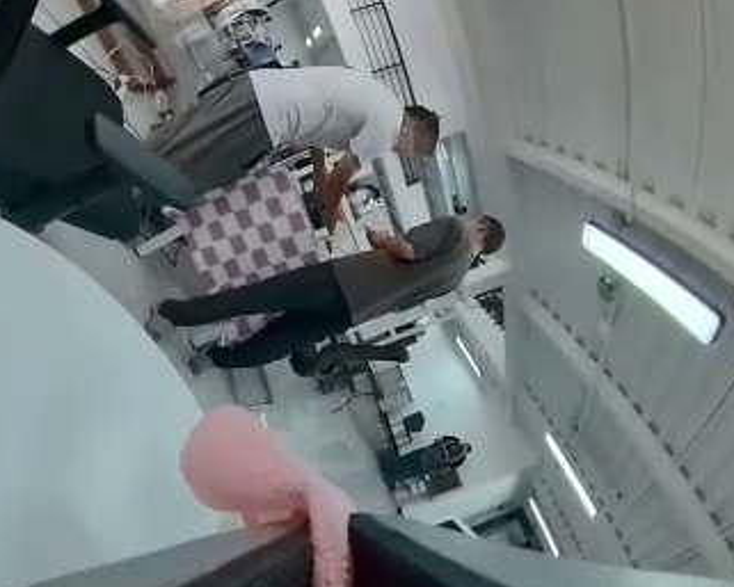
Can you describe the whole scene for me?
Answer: This is a tilted view of a large indoor workspace with a metal-looking roof and long bright ceiling lights. Two people stand by a table with a checkered covering, and another person is visible farther back. A pale rounded surface and a fuzzy pink object fill the foreground, with dark office-style chairs around the room.
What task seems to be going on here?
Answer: The gripper seems to be handling a soft item next to a white surface.
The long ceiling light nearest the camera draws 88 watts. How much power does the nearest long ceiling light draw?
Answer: The nearest long ceiling light draws 88 watts.
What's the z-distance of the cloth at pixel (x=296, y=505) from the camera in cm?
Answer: 9
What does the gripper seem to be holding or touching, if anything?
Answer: A soft, fuzzy pink object.
